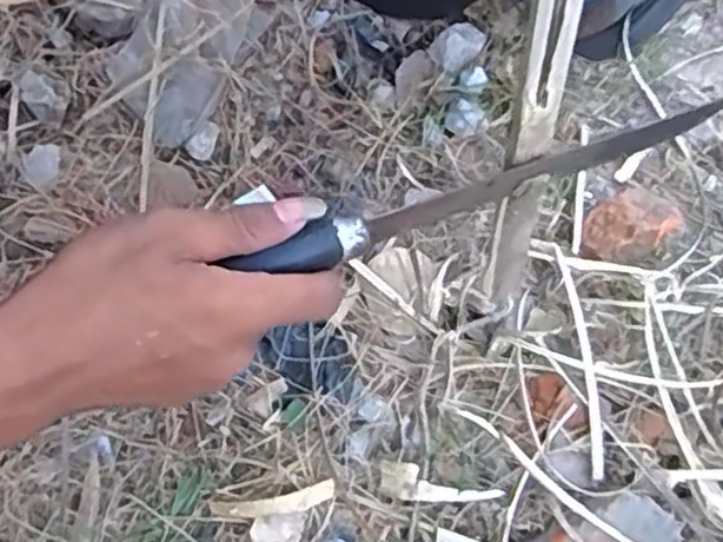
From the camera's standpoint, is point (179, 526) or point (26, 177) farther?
point (26, 177)

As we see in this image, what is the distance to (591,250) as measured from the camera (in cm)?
49.3

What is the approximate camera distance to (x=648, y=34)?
53.6 centimetres

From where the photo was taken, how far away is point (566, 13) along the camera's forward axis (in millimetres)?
286

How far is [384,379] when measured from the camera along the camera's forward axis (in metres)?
0.449

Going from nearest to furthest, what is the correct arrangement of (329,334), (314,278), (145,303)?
(145,303), (314,278), (329,334)

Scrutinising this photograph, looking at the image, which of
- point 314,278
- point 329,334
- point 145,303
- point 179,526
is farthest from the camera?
point 329,334

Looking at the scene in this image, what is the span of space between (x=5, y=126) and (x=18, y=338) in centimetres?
27.1

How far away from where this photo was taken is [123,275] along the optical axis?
293 millimetres

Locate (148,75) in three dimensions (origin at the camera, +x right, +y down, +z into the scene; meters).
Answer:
(-0.140, -0.129, 0.515)

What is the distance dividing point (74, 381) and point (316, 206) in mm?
119

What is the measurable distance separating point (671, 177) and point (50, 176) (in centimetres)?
41.0

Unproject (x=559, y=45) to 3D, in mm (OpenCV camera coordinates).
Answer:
(75, -86, 299)

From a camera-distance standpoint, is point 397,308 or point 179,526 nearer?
point 179,526

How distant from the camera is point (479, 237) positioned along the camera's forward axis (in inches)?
19.40

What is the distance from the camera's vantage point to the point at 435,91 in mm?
511

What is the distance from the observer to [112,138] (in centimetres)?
51.9

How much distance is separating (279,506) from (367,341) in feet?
0.356

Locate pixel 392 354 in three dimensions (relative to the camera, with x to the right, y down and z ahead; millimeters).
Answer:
(18, 49, 461)

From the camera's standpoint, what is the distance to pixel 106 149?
51.5 centimetres

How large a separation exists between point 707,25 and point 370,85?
255 millimetres

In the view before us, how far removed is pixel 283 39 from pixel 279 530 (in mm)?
333
